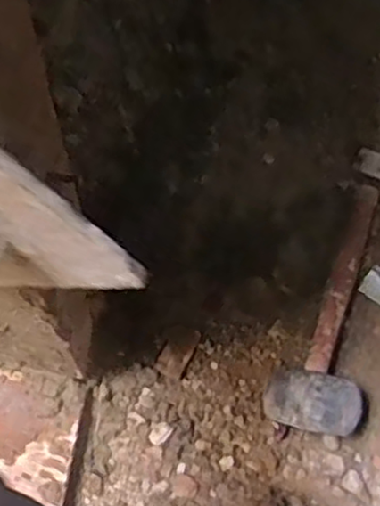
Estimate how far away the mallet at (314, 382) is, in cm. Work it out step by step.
Endpoints: (359, 185), (341, 436)
Real size ~ 26.7 cm
Size in pixels = sqrt((359 - 341)**2 + (436 - 185)**2) = 252 px
Focal length ~ 690 px
Distance = focal length * real size / size in pixels = 690 * 26.7 / 252 = 73.1 cm
